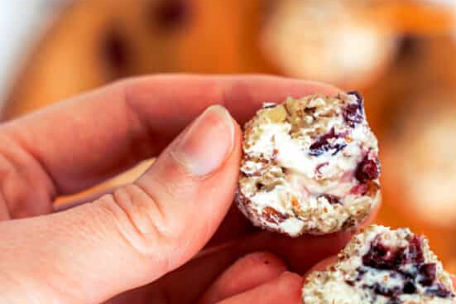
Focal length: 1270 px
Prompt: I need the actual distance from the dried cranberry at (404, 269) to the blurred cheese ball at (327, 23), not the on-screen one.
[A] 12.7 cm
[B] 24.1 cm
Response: A

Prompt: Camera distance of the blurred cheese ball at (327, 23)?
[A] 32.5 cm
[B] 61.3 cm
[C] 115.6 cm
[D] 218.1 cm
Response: A

